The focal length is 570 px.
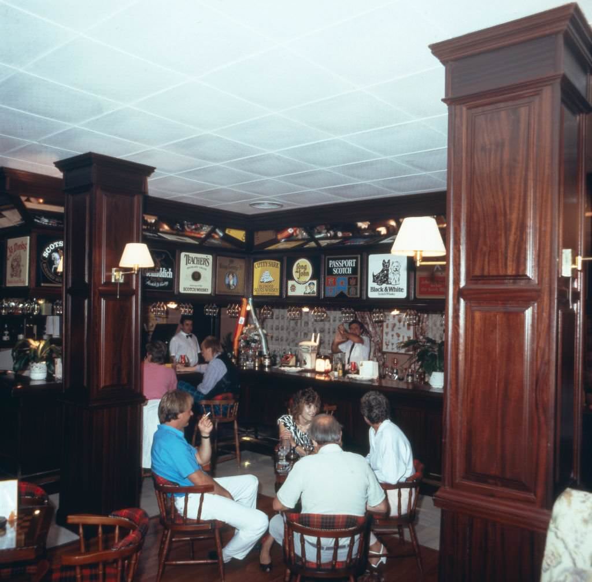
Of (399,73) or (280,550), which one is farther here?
(280,550)

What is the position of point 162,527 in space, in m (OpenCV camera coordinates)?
(-1.14, 2.01, 4.81)

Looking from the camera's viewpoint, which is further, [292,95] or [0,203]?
[0,203]

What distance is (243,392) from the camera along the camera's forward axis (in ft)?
25.1

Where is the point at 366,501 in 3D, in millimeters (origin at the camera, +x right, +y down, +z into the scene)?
(417, 1240, 3324)

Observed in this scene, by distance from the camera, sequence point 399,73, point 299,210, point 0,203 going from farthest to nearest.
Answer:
1. point 299,210
2. point 0,203
3. point 399,73

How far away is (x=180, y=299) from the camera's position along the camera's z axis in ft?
25.7

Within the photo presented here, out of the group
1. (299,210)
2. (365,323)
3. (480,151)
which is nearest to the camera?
(480,151)

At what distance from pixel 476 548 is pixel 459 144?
182 centimetres

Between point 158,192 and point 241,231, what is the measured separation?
2004 millimetres

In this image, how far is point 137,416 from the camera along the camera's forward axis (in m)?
5.11

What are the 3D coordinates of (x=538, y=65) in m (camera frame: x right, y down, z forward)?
(1.03, -0.96, 2.39)

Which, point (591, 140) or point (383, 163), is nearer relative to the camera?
point (591, 140)

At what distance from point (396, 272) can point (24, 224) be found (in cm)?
448

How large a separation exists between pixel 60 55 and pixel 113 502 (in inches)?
143

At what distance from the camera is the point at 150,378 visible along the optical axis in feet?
19.6

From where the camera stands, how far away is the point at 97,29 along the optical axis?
8.55 feet

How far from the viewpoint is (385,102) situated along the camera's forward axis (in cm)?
346

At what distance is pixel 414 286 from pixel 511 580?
484 centimetres

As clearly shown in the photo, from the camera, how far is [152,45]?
2.75 meters

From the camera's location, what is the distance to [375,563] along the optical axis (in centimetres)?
405

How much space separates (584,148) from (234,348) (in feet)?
20.5

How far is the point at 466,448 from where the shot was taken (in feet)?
8.34
